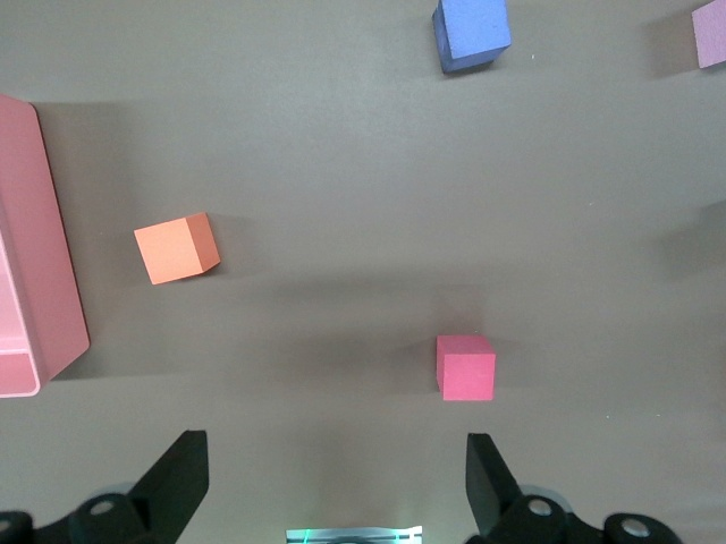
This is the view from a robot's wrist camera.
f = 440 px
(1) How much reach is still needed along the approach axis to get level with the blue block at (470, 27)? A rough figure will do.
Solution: 28 cm
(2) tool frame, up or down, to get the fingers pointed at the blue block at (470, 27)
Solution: up
